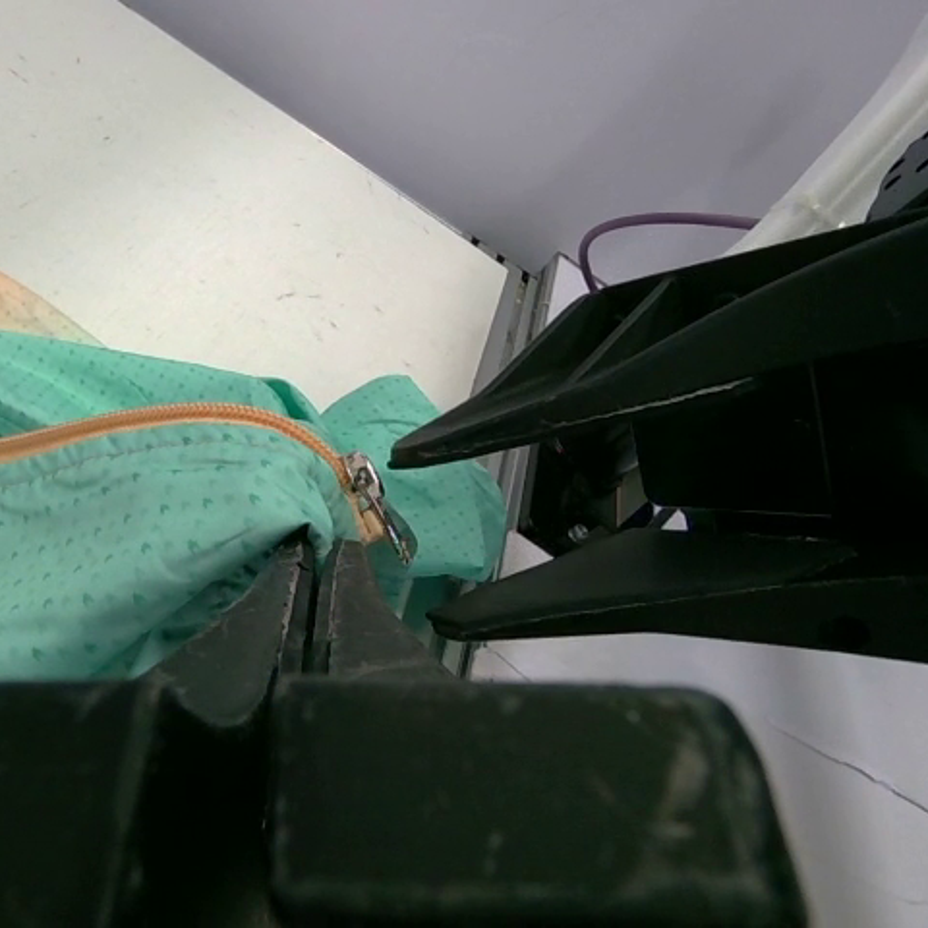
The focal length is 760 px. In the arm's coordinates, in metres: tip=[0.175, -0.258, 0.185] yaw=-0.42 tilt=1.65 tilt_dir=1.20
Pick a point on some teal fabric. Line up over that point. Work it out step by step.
Teal fabric: pixel (72, 561)
Going straight down, the gripper lands at: (102, 832)
Offset right in the image ≈ -0.044 m
Offset up in the image ≈ 0.001 m
Image right, in the arm's axes = (cos(yaw), sin(yaw)) = (cos(-0.42), sin(-0.42)) = (0.913, -0.408)
Image up, in the arm's axes = (-sin(yaw), cos(yaw)) = (0.408, 0.913)
Move = offset right × image right + offset up × image up = -0.044 × (0.913, -0.408) + 0.001 × (0.408, 0.913) = (-0.040, 0.019) m
New position = tip + move = (0.175, -0.258) + (-0.040, 0.019) = (0.135, -0.239) m
Length of the move = √((-0.040)² + 0.019²) = 0.044 m
Lined up before the move (within 0.02 m)? 0.044 ≥ 0.02, so no
